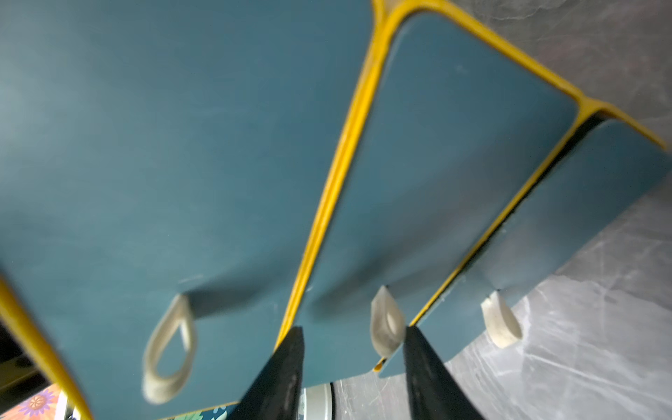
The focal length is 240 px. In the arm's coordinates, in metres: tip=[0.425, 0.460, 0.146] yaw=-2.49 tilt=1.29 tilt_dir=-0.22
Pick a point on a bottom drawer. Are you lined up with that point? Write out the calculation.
Bottom drawer: pixel (502, 320)
Spot straight below the gripper: (539, 328)
Gap right in the image ≈ 0.013 m (as if seen from straight overhead; perspective puts the point's pixel left of the landing spot)
Gap up in the image ≈ 0.006 m
Image right, in the arm's axes = (cos(yaw), sin(yaw)) = (cos(-2.49), sin(-2.49)) = (-0.795, -0.606)
Image up, in the arm's axes = (-sin(yaw), cos(yaw)) = (0.606, -0.795)
Move = gap right × image right + gap up × image up = 0.013 × (-0.795, -0.606) + 0.006 × (0.606, -0.795) = (-0.007, -0.013) m
Target = tip + move = (0.425, 0.460) + (-0.007, -0.013) = (0.418, 0.447) m
Length of the move = √((-0.007)² + (-0.013)²) = 0.015 m
Lined up (within 0.02 m)? 0.015 < 0.02, so yes
